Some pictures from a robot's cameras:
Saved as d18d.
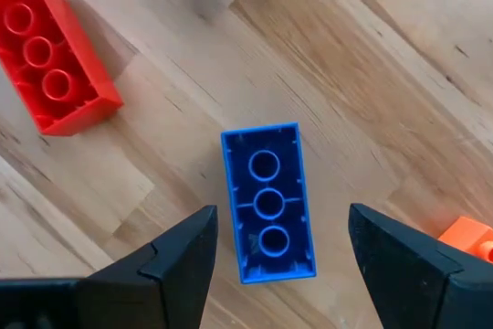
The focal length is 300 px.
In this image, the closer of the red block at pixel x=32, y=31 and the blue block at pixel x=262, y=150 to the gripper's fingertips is the blue block.
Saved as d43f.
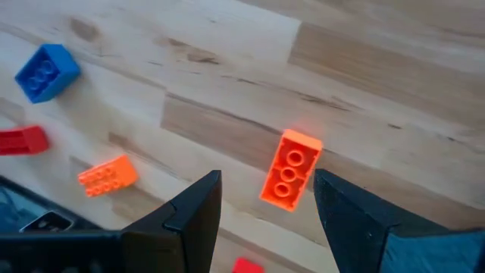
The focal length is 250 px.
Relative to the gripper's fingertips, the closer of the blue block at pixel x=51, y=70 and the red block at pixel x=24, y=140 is the blue block.
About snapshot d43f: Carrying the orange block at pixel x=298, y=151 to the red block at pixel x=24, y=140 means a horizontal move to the left in the frame.
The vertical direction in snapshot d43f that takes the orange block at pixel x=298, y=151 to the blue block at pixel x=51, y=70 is up.
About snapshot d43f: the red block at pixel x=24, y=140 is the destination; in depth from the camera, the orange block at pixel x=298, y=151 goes farther
